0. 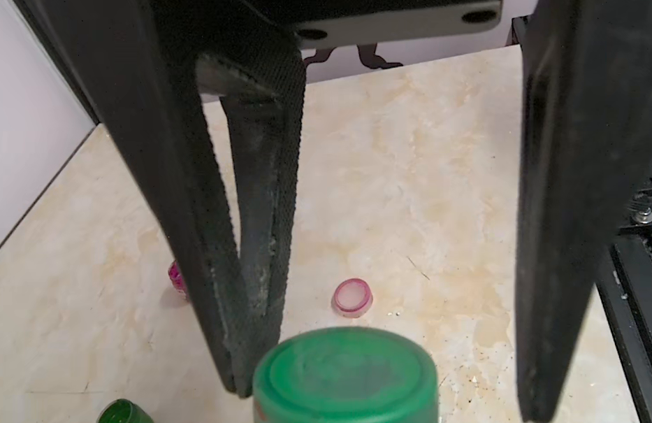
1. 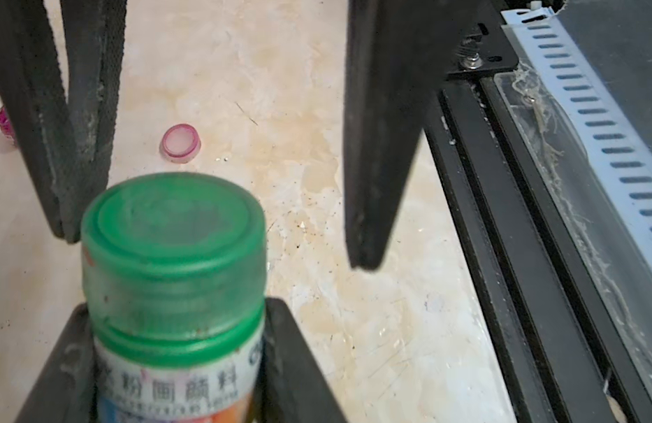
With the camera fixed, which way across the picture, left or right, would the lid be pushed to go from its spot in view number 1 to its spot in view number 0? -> right
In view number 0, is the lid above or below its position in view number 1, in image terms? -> below
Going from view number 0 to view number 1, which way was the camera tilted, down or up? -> down
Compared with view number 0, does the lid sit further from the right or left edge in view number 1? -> right
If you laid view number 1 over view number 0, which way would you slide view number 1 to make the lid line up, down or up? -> down
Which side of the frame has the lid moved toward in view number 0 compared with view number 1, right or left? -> right
